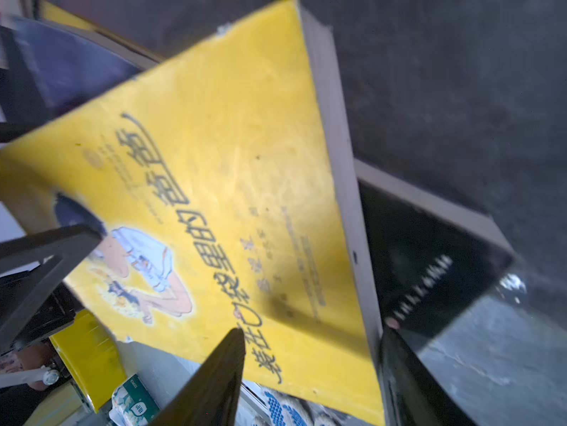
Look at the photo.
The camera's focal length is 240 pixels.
Q1. Does the TCP fall short of the yellow cartoon book at pixel (202, 164) after 30 mm along its heading?
A1. Nope.

Q2. Find the left/right offset of the yellow cartoon book at pixel (202, 164) relative to the tips of the gripper. I need it in millimeters.
A2. left: 35

Q3. What up/down adjustment of the end effector, in its own frame, centers it on the yellow cartoon book at pixel (202, 164)? I need it in millimeters.
A3. up: 63

